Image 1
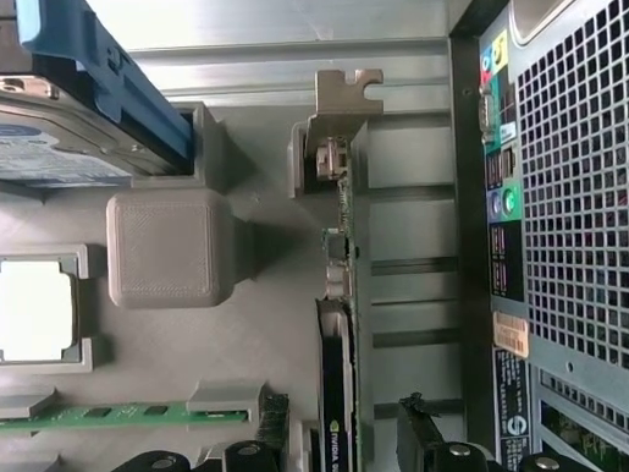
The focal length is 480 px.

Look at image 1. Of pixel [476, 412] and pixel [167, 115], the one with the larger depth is pixel [476, 412].
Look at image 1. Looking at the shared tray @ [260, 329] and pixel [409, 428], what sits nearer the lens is pixel [409, 428].
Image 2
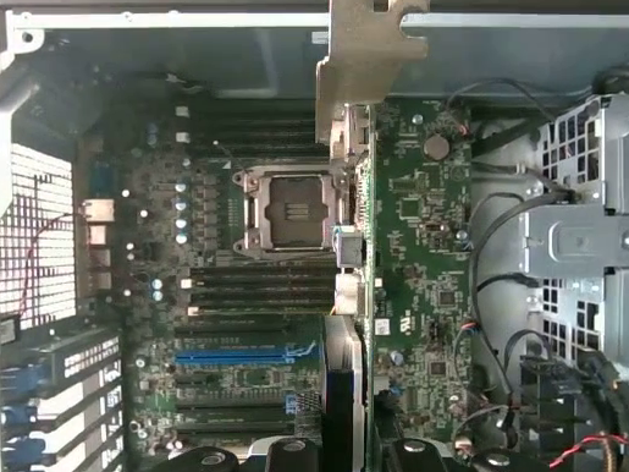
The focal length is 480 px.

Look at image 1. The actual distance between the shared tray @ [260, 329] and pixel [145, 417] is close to 0.071 meters.
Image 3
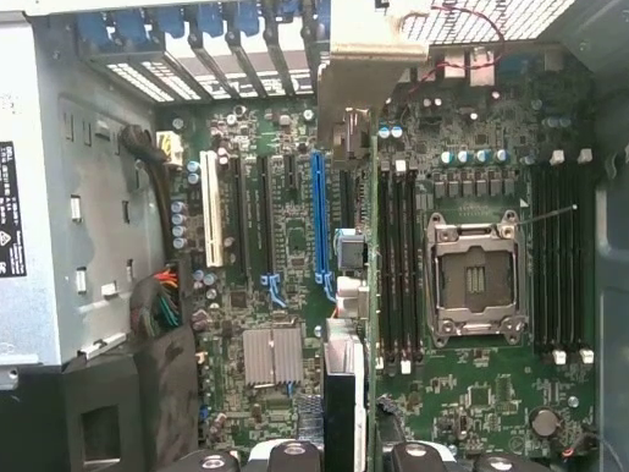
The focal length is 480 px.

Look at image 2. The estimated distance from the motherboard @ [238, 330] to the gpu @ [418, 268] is 0.155 meters.
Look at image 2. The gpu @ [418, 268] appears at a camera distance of 0.392 meters.
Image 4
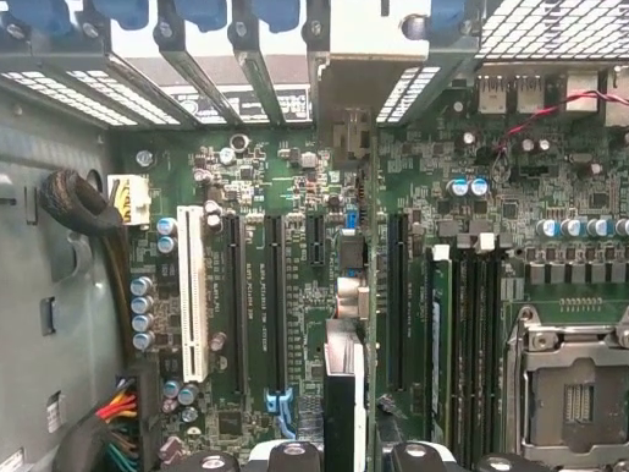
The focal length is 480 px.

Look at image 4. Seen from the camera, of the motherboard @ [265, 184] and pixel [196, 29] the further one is the motherboard @ [265, 184].
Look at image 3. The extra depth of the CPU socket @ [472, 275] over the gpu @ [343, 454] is 0.245 meters.
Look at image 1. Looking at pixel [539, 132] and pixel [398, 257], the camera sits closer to pixel [539, 132].
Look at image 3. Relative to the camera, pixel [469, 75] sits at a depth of 0.334 meters.
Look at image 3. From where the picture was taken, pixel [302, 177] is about 0.369 meters away.
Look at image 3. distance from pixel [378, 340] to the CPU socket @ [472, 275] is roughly 0.087 meters
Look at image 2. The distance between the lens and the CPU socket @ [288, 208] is 0.391 meters.
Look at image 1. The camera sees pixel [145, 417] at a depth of 0.232 meters.
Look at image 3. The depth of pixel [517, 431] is 0.364 meters.
